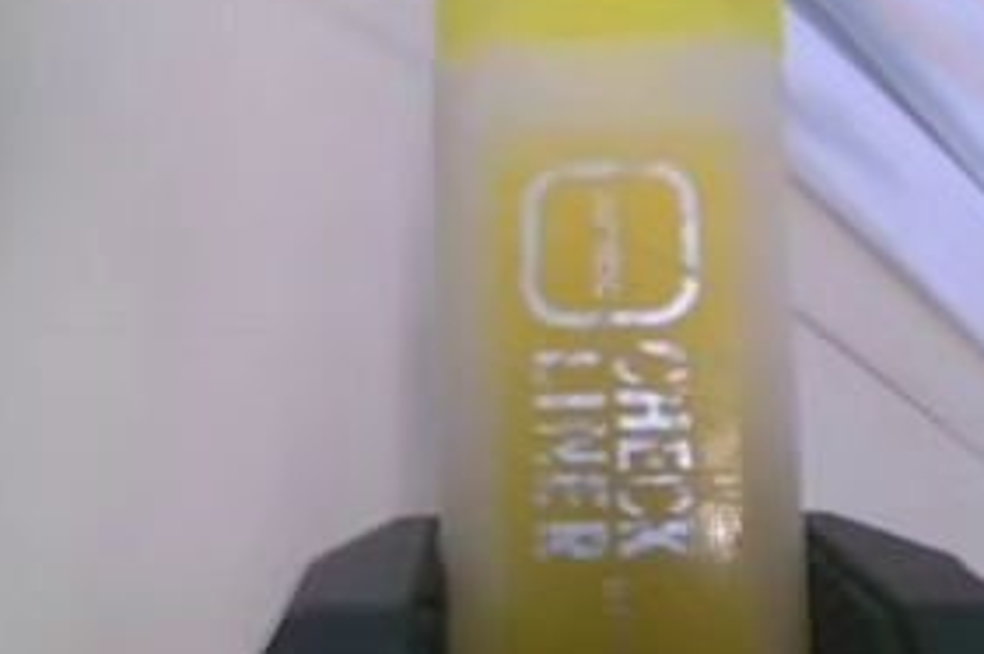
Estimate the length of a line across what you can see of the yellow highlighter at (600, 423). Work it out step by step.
True span ≈ 2.2 cm
Edges: (447, 426), (790, 421)
Span in the image = √((790 - 447)² + (426 - 421)²) = 343 px
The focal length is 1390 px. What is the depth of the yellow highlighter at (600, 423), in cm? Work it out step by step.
Distance from the camera = focal length · true span / span in the image = 1390 · 2.2 / 343 = 8.9 cm
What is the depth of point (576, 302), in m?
0.09
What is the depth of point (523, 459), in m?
0.09
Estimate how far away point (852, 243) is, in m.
0.34
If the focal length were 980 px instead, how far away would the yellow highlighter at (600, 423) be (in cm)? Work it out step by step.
Distance from the camera = focal length · true span / span in the image = 980 · 2.2 / 343 = 6.3 cm
